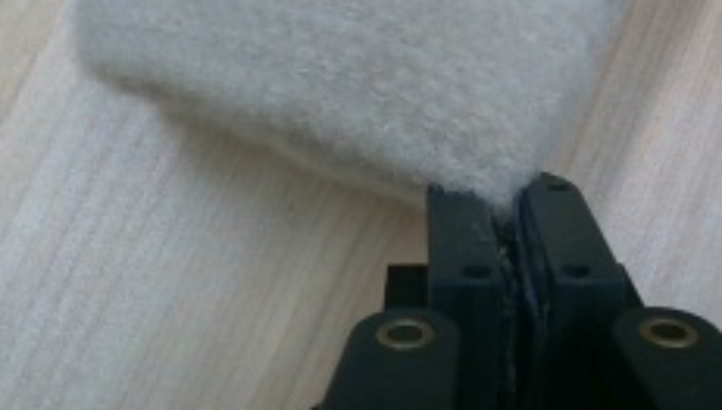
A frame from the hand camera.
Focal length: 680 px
Need the farther of the spot at pixel (110,51) and the spot at pixel (539,377) from the camera.
The spot at pixel (110,51) is deeper.

What's the as-the-crow-flies distance from the spot at pixel (439,189) to the spot at pixel (110,51) (cm)?
Somewhere around 5.9 cm.

Which one is closer to the lens, the spot at pixel (439,189) or the spot at pixel (361,292), in this image?
Should be the spot at pixel (439,189).

From this vantage point, how far off is the spot at pixel (292,201) (cm)?
12.7 cm.

